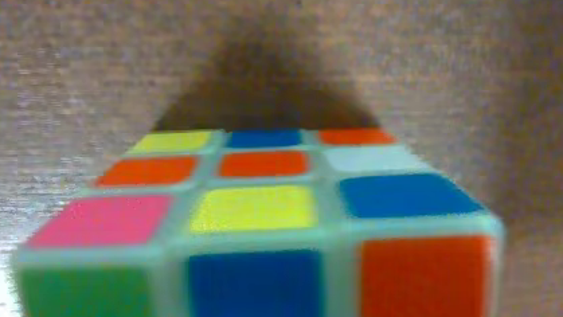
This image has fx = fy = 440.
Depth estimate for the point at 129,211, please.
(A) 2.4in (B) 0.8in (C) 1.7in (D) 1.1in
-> (A)
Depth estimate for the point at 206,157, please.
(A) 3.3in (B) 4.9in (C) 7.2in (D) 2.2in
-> (A)
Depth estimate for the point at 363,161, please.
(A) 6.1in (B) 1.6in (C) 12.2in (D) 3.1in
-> (D)
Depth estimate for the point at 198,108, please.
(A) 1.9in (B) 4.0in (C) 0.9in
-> (B)
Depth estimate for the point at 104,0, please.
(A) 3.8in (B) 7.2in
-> (A)
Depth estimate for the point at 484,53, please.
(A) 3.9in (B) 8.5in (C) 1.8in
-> (A)
